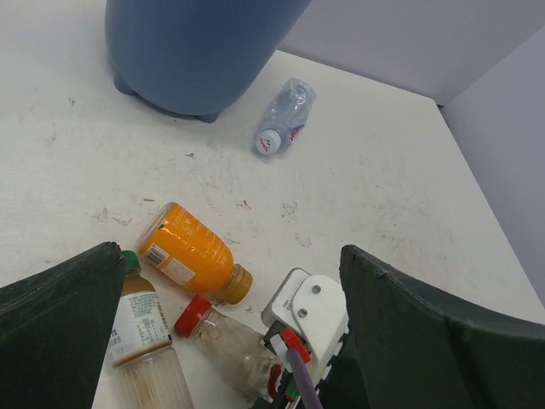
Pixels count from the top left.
If the white cap located at 267,142 is pushed straight away from the orange bottle located at 180,246, which way does the white cap located at 267,142 slide in the image, right or left?
Right.
Tap the white cap located at 267,142 on its side farthest from the orange bottle located at 180,246. Does it scoot right or left as the camera sees it?
Left.
Would nudging the red cap located at 190,319 a little to the left in the camera's view make the gap between the red cap located at 190,319 and the gripper smaller or larger?
Larger.
If the image is covered over from the top downward, is the red cap located at 190,319 hidden before the orange bottle located at 180,246?
No.
Is the left half of the image free of the red cap located at 190,319?
No.
Compared with the orange bottle located at 180,246, does the white cap located at 267,142 need the focus ring turned more toward minimum focus?
No.
